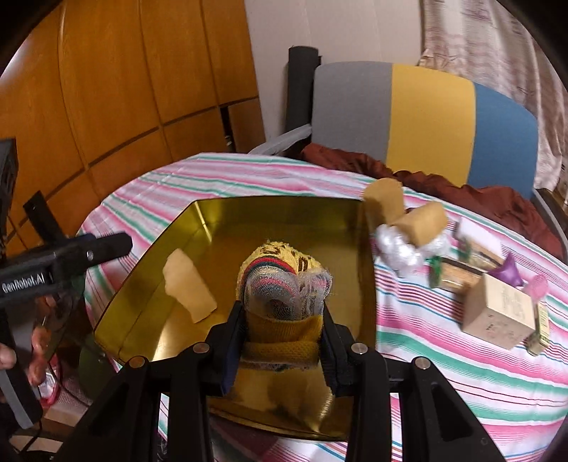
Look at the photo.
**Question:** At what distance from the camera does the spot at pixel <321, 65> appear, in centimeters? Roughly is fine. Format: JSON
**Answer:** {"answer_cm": 77}

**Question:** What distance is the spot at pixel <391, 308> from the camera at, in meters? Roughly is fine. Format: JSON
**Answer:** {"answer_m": 0.21}

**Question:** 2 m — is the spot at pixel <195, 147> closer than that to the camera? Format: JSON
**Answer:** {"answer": true}

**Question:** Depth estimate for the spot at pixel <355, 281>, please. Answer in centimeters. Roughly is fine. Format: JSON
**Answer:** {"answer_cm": 25}

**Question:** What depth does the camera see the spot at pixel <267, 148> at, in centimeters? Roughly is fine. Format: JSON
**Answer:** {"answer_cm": 74}

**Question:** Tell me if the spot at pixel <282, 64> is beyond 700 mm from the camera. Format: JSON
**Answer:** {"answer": true}

